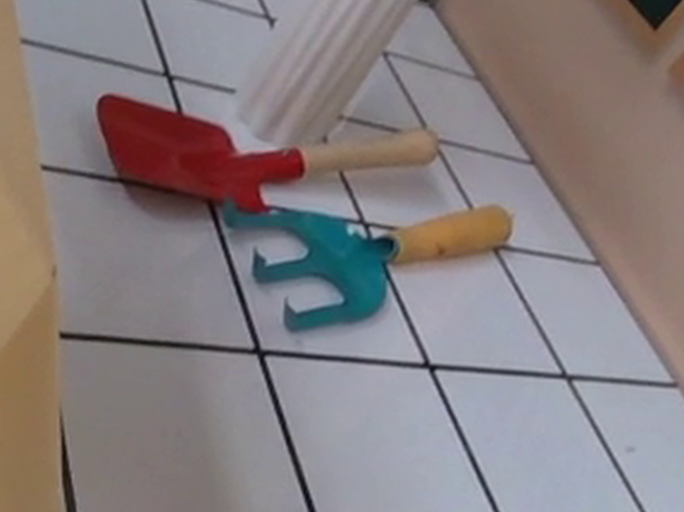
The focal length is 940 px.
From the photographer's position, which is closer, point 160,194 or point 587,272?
point 160,194

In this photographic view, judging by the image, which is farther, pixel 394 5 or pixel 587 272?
pixel 587 272

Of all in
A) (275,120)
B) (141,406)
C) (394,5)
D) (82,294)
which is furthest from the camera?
(275,120)

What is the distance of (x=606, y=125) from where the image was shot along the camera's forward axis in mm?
715

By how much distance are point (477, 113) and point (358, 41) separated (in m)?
0.24

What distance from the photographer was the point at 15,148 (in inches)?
3.38

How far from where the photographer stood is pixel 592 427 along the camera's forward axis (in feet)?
1.69

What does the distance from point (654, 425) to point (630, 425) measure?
0.065ft

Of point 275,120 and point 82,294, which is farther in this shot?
point 275,120

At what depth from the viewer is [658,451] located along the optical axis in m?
0.53

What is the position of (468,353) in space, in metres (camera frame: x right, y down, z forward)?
(0.065, 0.052, 0.504)

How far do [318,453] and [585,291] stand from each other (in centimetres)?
28.2

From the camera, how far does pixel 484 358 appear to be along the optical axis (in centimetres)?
50.8

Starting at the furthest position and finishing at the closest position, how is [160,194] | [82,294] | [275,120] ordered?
1. [275,120]
2. [160,194]
3. [82,294]

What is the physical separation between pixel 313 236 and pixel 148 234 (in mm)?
93

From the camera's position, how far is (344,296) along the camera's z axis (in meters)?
0.47

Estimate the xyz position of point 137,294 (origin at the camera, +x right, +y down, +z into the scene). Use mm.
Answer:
(-90, 17, 404)

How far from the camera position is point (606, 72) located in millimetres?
721

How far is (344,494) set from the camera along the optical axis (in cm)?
38.9

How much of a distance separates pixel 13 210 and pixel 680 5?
0.68 meters

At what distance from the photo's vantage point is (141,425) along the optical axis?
0.36 metres

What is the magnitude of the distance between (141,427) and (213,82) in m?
0.26

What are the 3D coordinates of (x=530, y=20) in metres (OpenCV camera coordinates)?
(0.152, -0.192, 0.790)
